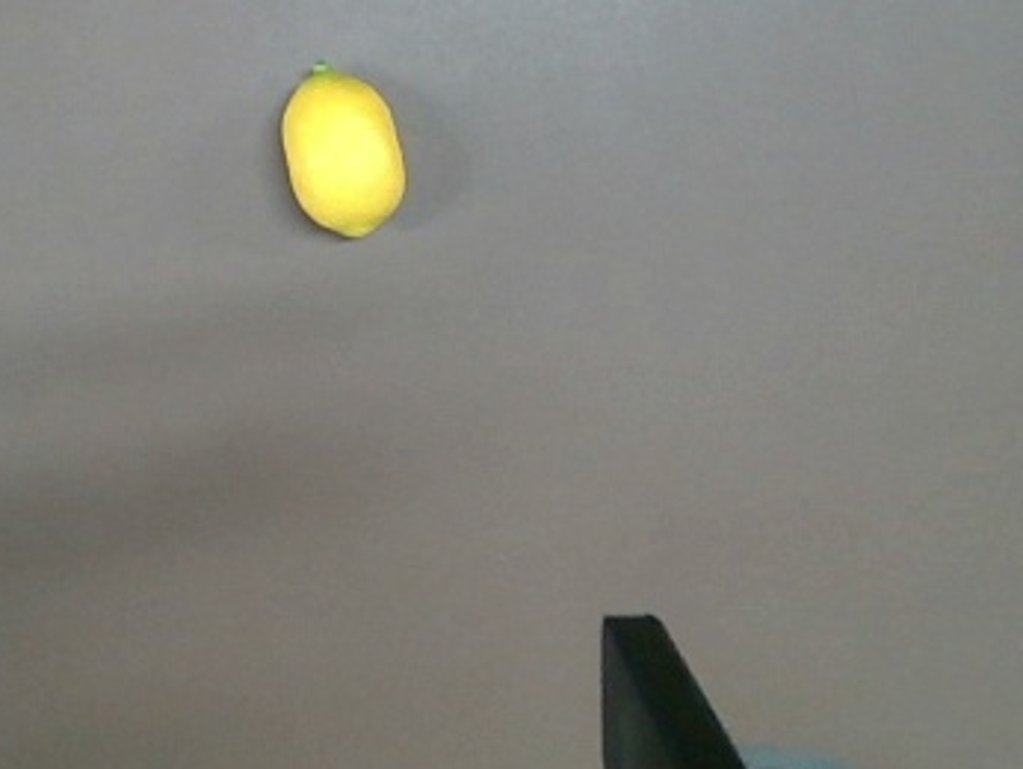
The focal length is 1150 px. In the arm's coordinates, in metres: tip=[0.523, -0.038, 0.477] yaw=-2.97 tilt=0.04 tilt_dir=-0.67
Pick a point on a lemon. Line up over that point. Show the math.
Lemon: at (341, 131)
Going straight down, the gripper lands at: (341, 251)
Error right in the image ≈ 0.003 m
Error up in the image ≈ 0.068 m
Image right, in the arm's axes = (cos(yaw), sin(yaw)) = (cos(-2.97), sin(-2.97)) = (-0.985, -0.171)
Image up, in the arm's axes = (-sin(yaw), cos(yaw)) = (0.171, -0.985)
Move = error right · image right + error up · image up = 0.003 · (-0.985, -0.171) + 0.068 · (0.171, -0.985) = (0.009, -0.067) m
New position = tip + move = (0.523, -0.038) + (0.009, -0.067) = (0.532, -0.105) m
Length of the move = √(0.009² + (-0.067)²) = 0.068 m
Lined up before the move (within 0.02 m)? 0.068 ≥ 0.02, so no
